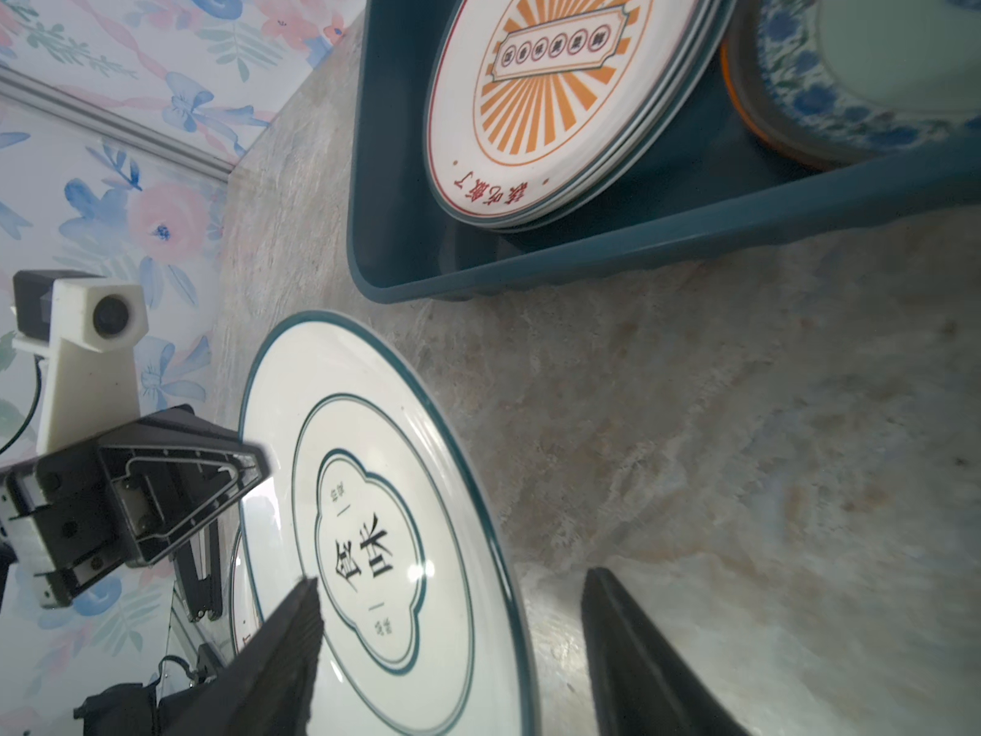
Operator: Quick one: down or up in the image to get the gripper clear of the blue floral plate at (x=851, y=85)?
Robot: down
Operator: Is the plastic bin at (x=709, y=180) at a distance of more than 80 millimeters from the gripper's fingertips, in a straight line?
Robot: yes
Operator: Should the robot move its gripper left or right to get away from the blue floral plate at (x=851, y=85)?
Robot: left
